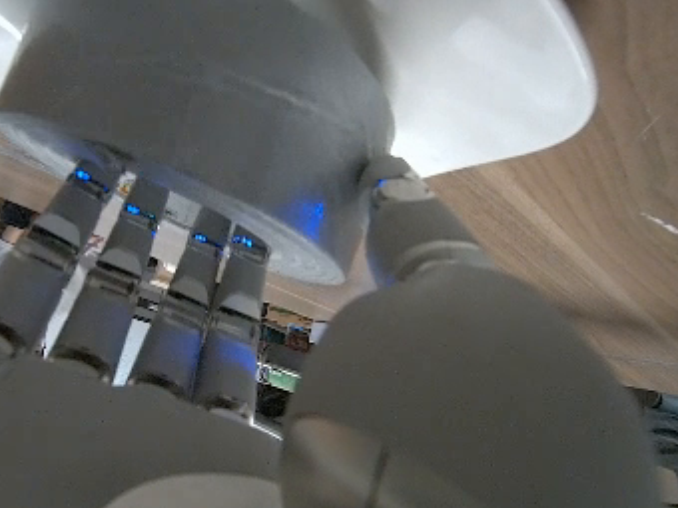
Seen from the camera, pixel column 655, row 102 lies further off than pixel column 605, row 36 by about 24 millimetres.
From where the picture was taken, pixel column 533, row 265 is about 362 millimetres away.
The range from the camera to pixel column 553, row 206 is 267 millimetres.
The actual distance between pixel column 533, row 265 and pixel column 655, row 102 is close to 189 millimetres.
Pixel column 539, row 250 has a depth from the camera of 329 millimetres.
